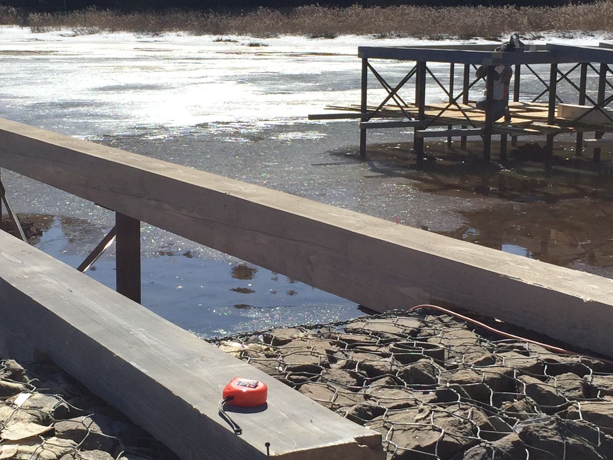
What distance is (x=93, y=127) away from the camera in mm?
17130

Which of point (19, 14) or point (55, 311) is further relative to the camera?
point (19, 14)

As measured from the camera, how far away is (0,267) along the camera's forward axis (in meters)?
3.65

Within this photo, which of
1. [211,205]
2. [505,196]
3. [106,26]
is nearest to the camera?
[211,205]

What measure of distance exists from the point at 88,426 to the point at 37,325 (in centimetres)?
55

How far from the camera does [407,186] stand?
13.7 metres

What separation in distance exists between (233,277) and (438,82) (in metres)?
10.6

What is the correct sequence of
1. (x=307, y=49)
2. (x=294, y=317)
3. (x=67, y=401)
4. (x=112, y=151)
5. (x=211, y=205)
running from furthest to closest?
(x=307, y=49) → (x=294, y=317) → (x=112, y=151) → (x=211, y=205) → (x=67, y=401)

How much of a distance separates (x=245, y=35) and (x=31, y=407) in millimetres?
43529

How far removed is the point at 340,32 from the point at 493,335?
137 ft

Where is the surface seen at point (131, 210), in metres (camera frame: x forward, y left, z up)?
(5.42, 0.81, 0.09)

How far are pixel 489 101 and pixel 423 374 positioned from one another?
40.4 feet

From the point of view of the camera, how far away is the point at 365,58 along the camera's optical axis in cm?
1733

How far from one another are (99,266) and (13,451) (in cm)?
676

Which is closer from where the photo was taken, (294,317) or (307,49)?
(294,317)

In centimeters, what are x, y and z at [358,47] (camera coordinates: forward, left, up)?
(1627, -71, 249)

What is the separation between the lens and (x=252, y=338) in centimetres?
381

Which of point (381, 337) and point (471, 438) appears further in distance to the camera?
point (381, 337)

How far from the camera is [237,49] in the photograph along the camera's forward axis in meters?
37.6

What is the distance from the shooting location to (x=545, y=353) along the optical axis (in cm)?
353

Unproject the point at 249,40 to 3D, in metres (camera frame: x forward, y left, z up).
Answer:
(42.19, 2.05, 6.74)

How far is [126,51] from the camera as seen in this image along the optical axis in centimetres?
3604

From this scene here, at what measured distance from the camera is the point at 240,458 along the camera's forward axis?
7.81 ft
